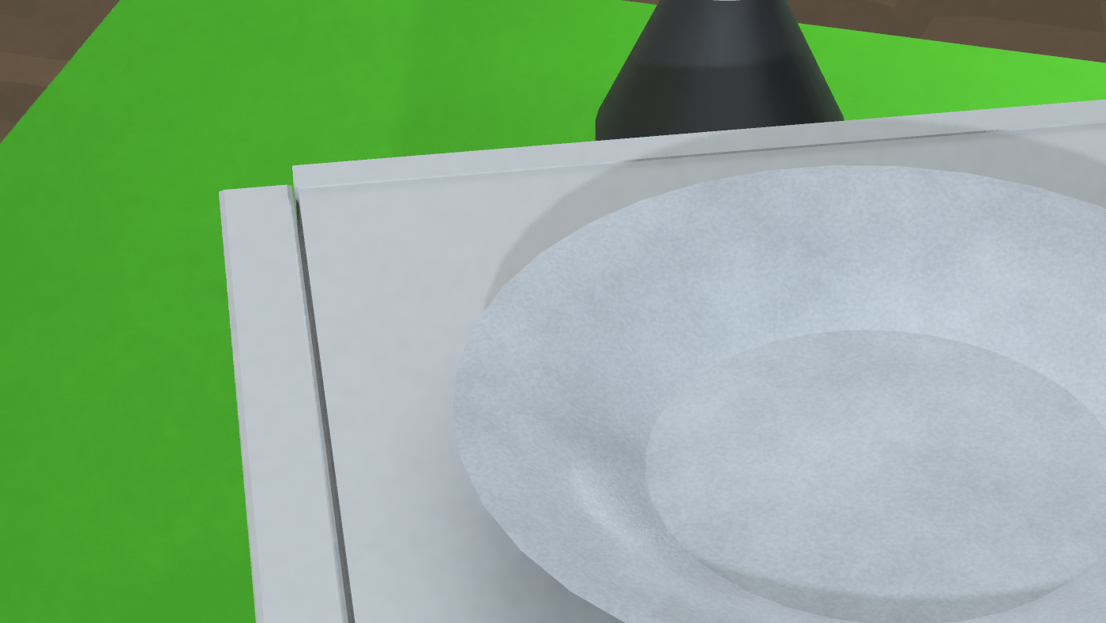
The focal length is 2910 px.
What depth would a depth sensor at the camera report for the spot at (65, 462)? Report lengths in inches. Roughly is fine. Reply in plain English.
31 inches or so.
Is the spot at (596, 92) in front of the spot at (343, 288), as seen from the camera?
Nope.
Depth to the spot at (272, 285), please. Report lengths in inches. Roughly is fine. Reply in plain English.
The depth is 21 inches.
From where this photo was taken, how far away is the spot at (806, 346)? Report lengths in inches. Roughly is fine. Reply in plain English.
I'd say 20 inches.
